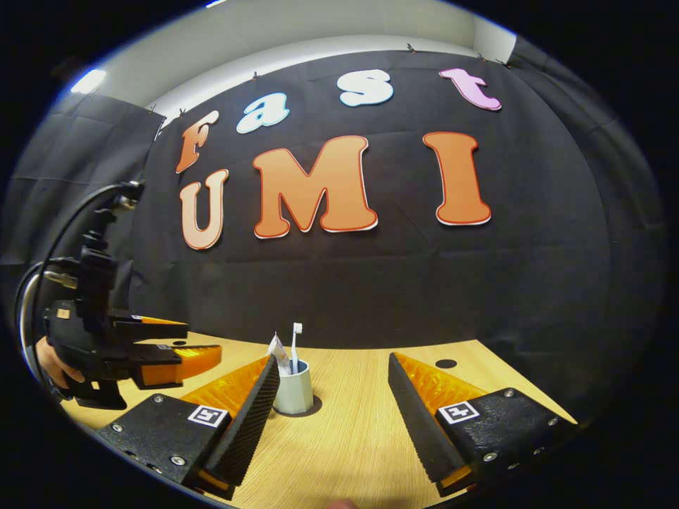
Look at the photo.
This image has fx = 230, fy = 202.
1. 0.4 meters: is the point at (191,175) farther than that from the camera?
Yes
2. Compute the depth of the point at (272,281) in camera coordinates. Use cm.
63.5 centimeters
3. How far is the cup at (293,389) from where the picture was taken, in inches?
11.3 inches
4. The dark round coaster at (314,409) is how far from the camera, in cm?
30.1 centimeters
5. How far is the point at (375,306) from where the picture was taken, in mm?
570 millimeters
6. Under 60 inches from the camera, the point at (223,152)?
Yes
